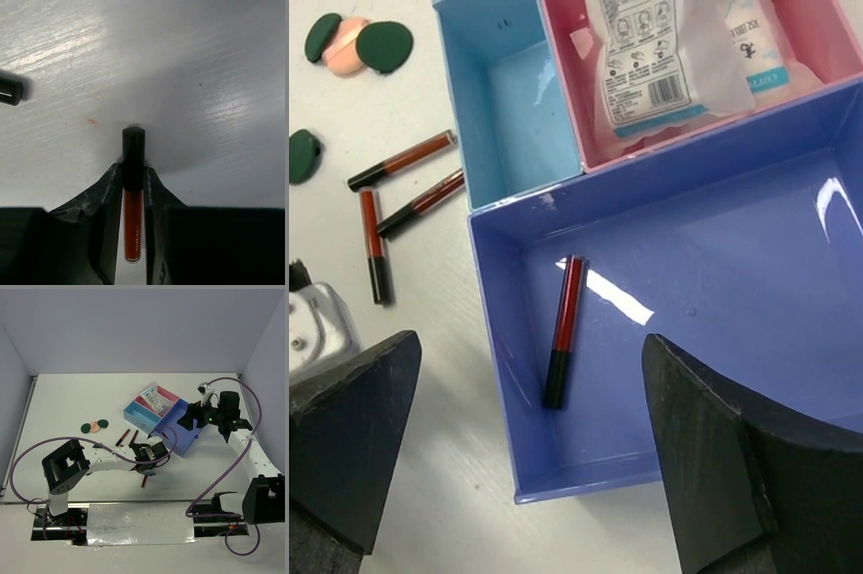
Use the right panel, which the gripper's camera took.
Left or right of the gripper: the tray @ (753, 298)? right
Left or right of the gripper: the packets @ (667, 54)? right
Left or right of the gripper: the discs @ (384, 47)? left
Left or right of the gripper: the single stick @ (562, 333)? right
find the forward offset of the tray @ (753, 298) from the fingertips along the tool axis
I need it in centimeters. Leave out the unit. 9.8
